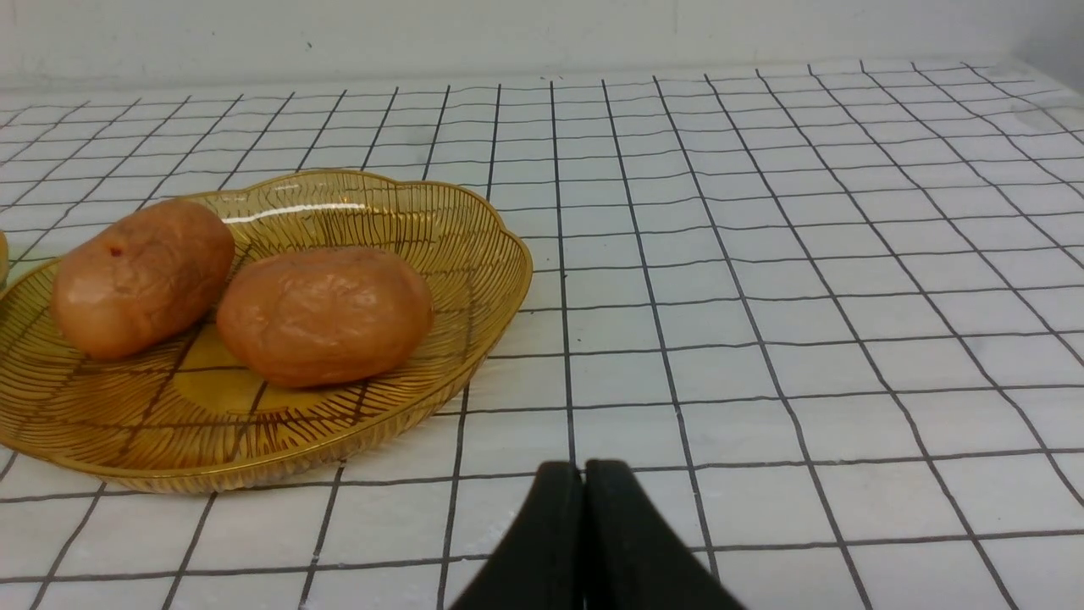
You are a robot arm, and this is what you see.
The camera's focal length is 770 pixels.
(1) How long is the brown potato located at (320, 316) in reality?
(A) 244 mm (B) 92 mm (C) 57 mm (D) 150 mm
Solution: B
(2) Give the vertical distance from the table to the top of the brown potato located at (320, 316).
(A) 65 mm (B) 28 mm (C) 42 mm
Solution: A
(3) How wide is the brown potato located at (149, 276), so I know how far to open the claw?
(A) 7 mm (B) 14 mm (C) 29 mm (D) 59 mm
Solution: D
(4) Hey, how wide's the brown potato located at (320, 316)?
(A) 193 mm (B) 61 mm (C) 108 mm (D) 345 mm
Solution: B
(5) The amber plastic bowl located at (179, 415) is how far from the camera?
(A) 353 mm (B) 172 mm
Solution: A
